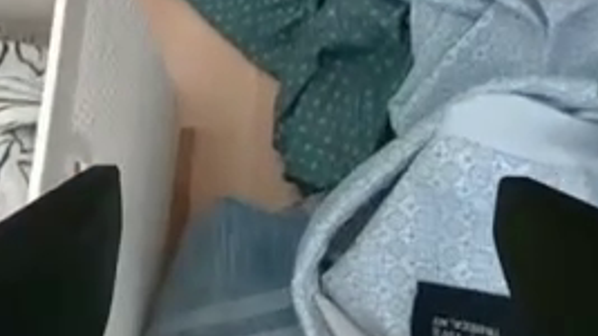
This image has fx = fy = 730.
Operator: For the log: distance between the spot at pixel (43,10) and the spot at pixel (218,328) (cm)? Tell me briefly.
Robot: Looks like 17.3 centimetres.
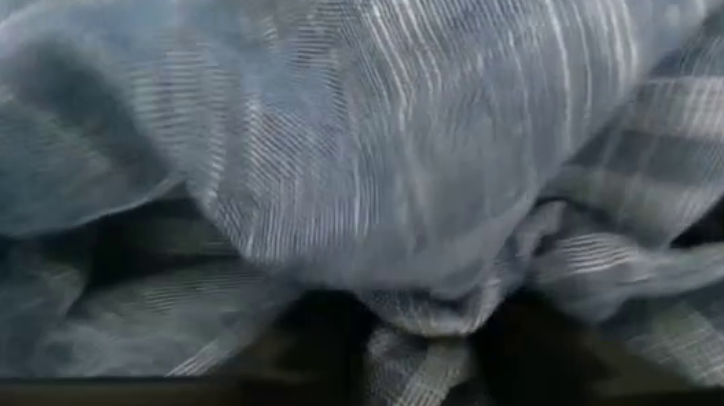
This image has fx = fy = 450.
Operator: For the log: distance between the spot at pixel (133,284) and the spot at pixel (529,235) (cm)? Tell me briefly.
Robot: Looks like 8.1 centimetres.
